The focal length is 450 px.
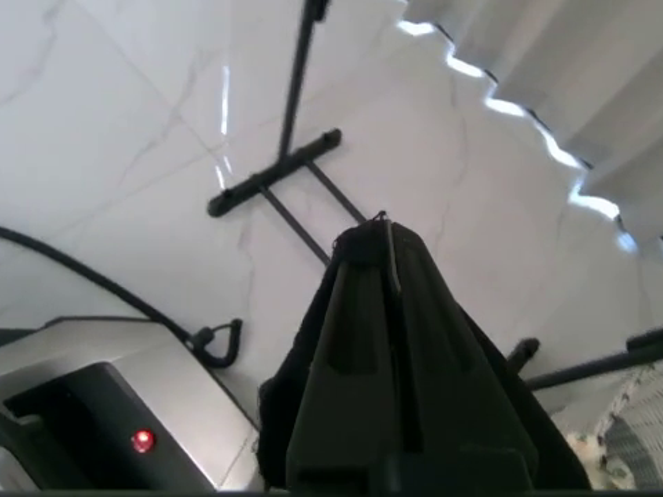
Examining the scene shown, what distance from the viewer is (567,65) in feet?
3.911

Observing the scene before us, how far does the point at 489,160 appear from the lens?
128.2 centimetres

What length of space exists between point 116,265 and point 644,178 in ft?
4.409

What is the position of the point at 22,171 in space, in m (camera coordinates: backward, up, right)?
(-0.960, 0.165, -0.662)

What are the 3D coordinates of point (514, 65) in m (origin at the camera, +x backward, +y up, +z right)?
(-1.268, 0.532, 0.531)

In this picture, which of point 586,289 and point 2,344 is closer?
point 2,344

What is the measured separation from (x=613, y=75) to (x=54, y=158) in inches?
53.13

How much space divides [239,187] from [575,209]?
0.961 metres

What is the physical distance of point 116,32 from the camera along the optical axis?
117.5 cm

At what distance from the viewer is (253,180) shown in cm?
106.2

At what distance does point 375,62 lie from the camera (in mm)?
1335

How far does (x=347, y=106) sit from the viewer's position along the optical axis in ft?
4.106

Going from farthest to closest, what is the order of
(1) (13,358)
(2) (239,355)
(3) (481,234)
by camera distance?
1. (3) (481,234)
2. (2) (239,355)
3. (1) (13,358)

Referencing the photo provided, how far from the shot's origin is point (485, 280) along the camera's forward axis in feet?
3.705

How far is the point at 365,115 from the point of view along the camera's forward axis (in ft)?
4.113

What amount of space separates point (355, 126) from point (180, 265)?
0.605 m

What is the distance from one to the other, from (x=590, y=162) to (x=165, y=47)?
4.120ft

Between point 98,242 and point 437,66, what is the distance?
108.6 cm

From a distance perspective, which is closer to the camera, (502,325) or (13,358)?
(13,358)

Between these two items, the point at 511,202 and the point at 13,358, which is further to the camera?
the point at 511,202

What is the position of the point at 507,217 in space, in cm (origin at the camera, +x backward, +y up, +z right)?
(-121.9, 8.7, 48.8)

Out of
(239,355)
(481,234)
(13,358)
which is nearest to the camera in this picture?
(13,358)

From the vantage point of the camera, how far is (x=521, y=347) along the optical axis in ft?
3.461
